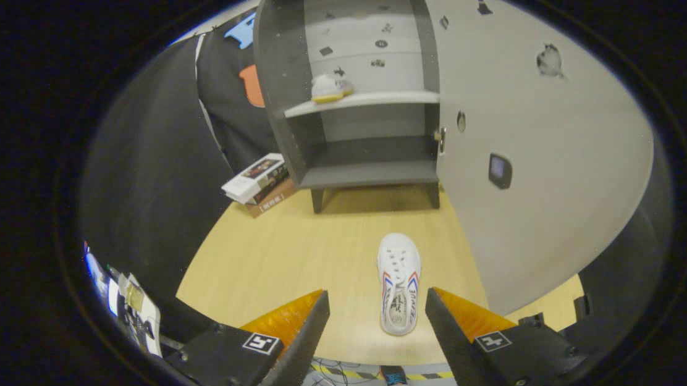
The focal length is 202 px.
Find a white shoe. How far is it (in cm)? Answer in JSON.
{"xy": [398, 283], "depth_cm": 33.1}
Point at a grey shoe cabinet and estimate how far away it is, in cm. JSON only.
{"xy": [366, 169], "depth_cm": 49.3}
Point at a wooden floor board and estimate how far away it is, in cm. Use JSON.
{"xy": [280, 255], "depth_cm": 47.4}
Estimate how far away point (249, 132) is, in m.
0.60
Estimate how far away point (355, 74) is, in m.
0.45
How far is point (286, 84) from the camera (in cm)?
32.1
